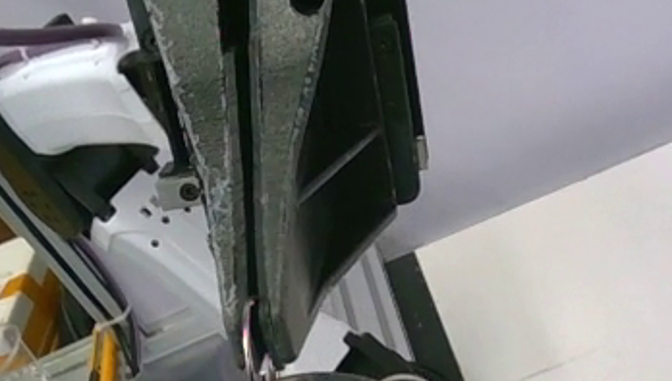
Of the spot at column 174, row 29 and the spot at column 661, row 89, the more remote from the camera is the spot at column 661, row 89.
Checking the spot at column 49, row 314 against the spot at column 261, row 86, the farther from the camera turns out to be the spot at column 49, row 314.
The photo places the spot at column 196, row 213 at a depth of 586 mm.
